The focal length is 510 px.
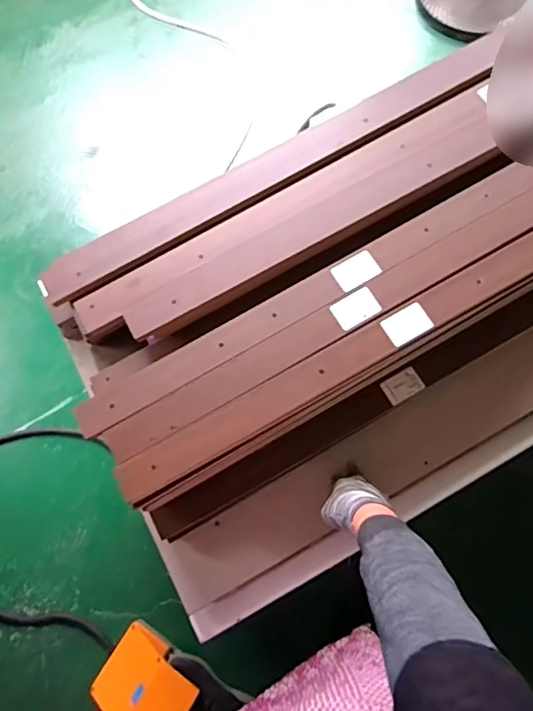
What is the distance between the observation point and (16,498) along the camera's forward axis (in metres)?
1.408

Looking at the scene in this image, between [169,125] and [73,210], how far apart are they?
44.1 cm

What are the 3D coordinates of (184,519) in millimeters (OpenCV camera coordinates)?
(-124, 249, 778)

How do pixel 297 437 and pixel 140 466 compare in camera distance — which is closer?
pixel 140 466

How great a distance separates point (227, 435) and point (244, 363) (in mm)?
100

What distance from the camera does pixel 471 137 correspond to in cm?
81.9

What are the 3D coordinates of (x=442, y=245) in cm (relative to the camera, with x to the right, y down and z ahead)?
(25.5, -16.0, 73.2)

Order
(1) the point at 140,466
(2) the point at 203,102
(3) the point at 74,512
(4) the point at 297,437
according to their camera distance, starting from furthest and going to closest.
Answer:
1. (2) the point at 203,102
2. (3) the point at 74,512
3. (4) the point at 297,437
4. (1) the point at 140,466

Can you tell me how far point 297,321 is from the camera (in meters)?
0.704

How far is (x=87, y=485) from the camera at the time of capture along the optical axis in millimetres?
1394

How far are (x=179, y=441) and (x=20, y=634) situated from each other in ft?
3.446

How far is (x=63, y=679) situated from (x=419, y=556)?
1.242 meters

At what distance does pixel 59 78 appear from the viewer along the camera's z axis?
176.0 cm

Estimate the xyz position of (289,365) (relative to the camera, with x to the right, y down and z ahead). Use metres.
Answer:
(0.031, 0.014, 0.693)

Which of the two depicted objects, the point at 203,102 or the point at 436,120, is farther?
the point at 203,102

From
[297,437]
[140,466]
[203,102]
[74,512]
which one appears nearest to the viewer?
[140,466]

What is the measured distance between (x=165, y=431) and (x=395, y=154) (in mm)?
567

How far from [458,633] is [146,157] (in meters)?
1.705

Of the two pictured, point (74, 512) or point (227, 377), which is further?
point (74, 512)

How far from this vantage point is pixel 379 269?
71.7 cm

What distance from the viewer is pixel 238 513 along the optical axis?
2.637ft

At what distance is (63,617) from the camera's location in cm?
134.2

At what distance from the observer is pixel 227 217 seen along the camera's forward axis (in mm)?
824
